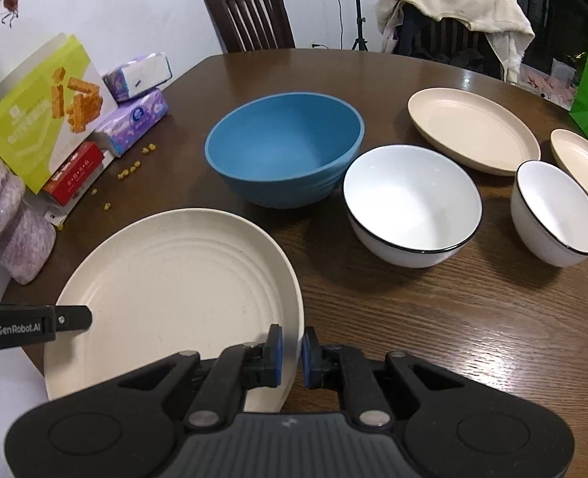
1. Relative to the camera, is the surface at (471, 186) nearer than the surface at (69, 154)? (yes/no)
yes
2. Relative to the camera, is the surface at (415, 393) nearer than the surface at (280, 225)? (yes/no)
yes
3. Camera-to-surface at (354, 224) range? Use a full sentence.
The depth of the surface at (354, 224) is 20.5 cm.
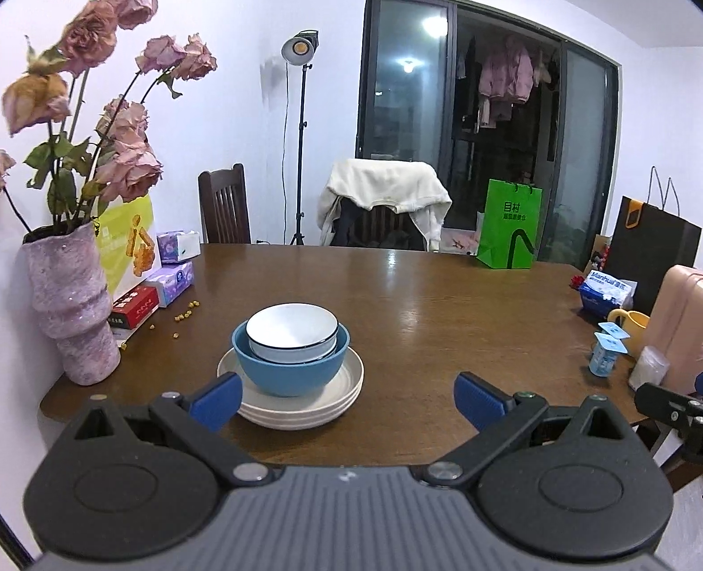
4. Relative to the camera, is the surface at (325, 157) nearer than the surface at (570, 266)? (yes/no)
no
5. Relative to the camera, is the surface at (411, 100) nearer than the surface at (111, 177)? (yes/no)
no
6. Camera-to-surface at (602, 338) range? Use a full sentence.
The depth of the surface at (602, 338) is 48.0 cm.
